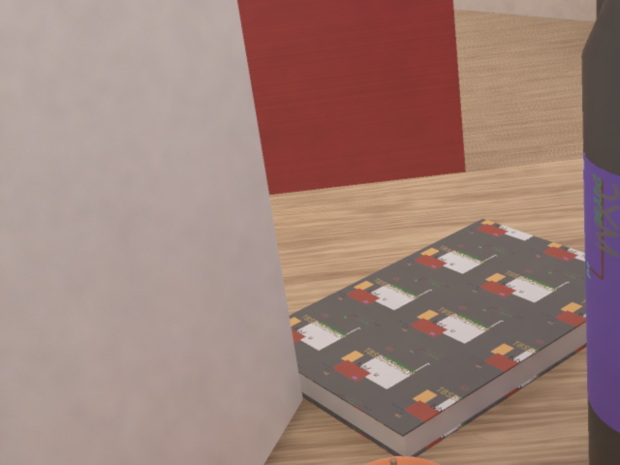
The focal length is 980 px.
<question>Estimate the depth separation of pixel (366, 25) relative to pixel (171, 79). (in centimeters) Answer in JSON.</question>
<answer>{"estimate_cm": 147.5}</answer>
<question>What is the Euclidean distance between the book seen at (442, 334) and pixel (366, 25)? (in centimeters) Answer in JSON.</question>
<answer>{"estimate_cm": 140.0}</answer>
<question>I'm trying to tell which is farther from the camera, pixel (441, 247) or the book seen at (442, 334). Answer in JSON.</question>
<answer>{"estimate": "pixel (441, 247)"}</answer>
